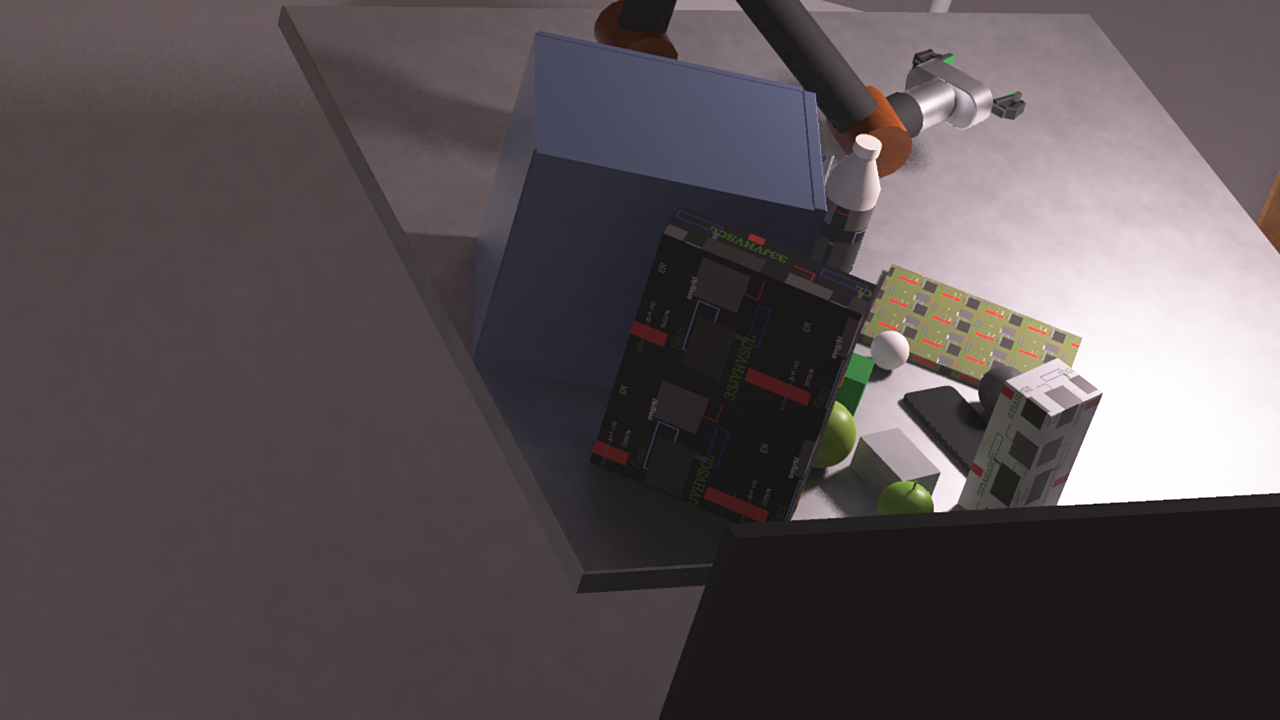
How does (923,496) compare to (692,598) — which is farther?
(692,598)

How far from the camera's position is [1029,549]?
3.603 m

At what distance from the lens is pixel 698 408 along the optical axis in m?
3.828

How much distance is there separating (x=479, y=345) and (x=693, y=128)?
12.65 inches

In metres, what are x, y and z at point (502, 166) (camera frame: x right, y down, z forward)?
(-0.148, -0.209, 4.072)

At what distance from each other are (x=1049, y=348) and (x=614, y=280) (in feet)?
1.993

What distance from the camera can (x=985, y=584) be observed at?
142.22 inches

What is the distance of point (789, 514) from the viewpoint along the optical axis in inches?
151.94

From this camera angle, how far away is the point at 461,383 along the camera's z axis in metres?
5.219

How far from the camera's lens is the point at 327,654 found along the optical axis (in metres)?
4.699

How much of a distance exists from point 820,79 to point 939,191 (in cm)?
30.1

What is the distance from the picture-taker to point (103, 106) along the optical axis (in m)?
5.534

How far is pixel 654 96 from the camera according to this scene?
397.8 cm

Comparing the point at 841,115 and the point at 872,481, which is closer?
the point at 872,481

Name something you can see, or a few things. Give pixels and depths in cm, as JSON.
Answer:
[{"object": "block", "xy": [892, 461], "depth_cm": 397.4}, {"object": "bottle", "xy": [849, 205], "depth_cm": 421.4}]

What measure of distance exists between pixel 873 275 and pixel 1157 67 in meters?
2.247

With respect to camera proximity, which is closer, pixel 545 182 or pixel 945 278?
pixel 545 182

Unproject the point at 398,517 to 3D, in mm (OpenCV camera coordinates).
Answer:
(-317, 207, 4950)
